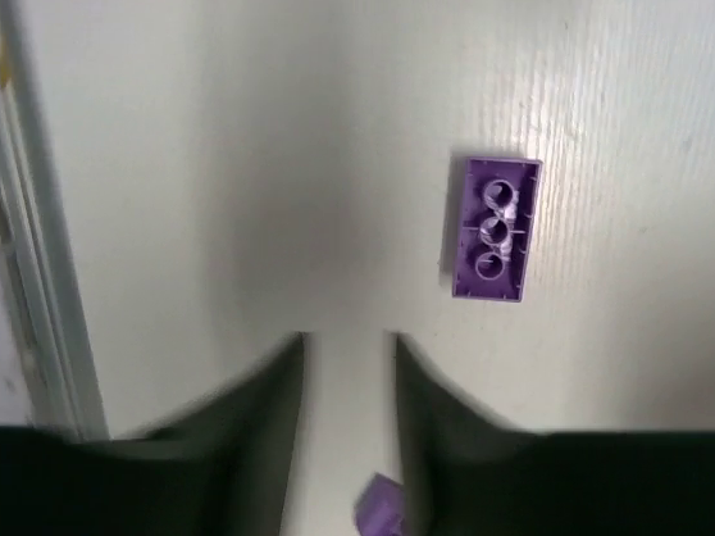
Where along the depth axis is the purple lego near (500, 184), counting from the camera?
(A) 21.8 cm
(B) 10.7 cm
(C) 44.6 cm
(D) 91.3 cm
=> (A)
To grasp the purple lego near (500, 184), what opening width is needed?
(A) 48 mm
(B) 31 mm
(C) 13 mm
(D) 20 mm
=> (B)
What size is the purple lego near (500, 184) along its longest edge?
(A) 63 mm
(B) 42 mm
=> (A)
